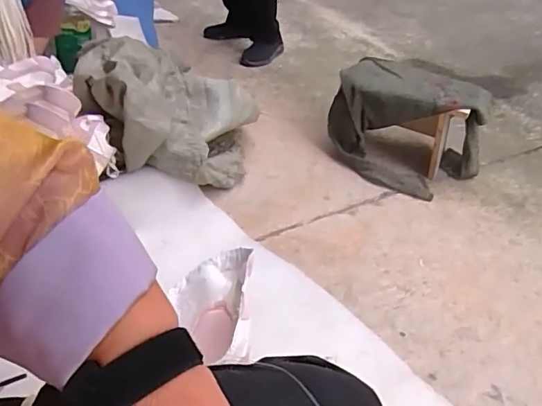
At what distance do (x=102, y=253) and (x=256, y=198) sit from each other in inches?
39.89

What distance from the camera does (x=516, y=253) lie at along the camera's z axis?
1.182 meters

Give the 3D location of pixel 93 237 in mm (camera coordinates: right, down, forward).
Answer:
(-85, 16, 228)

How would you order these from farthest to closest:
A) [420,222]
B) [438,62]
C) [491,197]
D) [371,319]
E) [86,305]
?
[438,62]
[491,197]
[420,222]
[371,319]
[86,305]

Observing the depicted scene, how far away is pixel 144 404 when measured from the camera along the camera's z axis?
212mm

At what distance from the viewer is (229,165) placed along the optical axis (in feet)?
4.103

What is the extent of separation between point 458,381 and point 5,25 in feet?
4.389

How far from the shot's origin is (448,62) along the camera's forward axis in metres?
2.095

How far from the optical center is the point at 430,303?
1.022m

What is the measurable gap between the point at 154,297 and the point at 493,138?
1.603 m

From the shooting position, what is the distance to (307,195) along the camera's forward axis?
1.258 metres

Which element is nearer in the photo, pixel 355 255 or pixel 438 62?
pixel 355 255

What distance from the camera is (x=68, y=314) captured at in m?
0.212

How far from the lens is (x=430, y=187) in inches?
52.48

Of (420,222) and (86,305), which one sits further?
(420,222)

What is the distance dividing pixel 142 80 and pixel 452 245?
2.753 ft

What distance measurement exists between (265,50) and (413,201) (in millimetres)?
927

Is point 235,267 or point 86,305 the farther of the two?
point 235,267

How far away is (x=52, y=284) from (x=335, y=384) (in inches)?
9.21

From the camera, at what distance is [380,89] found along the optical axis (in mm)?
1306

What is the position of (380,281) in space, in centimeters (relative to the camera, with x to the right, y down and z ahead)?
(24.1, 17.3, 104.4)

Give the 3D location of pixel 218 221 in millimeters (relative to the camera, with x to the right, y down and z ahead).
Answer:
(-128, 45, 1167)

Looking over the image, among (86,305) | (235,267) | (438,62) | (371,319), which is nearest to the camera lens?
(86,305)
